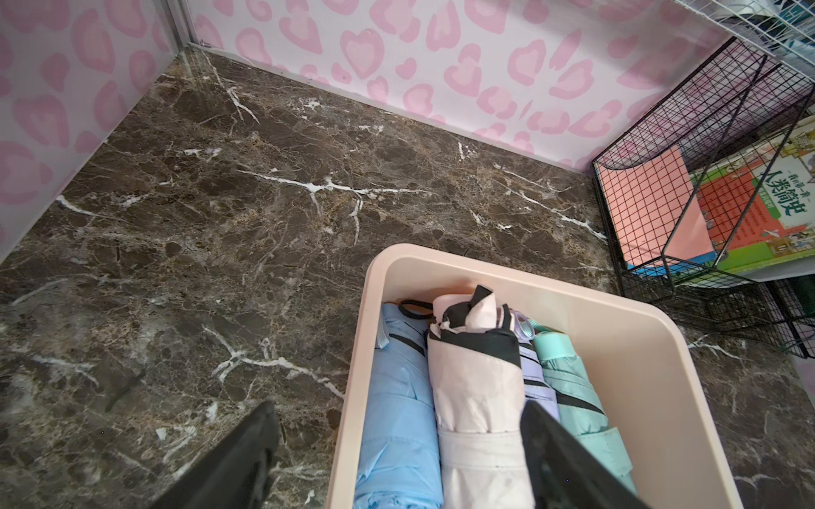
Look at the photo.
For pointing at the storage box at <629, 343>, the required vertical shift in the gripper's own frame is down.
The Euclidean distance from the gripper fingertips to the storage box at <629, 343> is 31cm.
